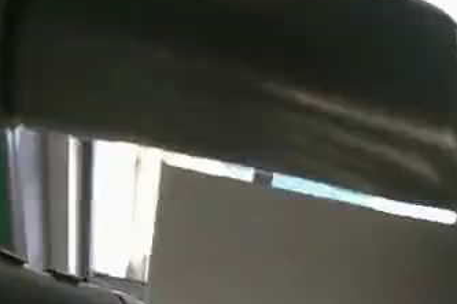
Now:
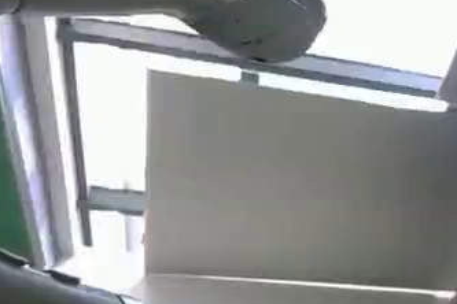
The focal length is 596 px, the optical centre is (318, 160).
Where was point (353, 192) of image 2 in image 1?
[360, 297]
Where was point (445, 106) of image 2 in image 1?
[454, 217]
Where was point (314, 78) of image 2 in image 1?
[328, 181]
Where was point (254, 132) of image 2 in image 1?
[264, 230]
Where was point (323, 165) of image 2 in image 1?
[331, 268]
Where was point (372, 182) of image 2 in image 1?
[380, 289]
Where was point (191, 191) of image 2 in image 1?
[195, 285]
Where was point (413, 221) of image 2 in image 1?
out of view
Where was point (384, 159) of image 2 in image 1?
[394, 266]
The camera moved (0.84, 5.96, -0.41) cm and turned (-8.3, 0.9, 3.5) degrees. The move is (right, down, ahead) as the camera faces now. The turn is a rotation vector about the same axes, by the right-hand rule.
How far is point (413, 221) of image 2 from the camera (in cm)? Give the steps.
Same point in image 1: out of view, so can't triangulate
Estimated depth ≈ 243.4 cm
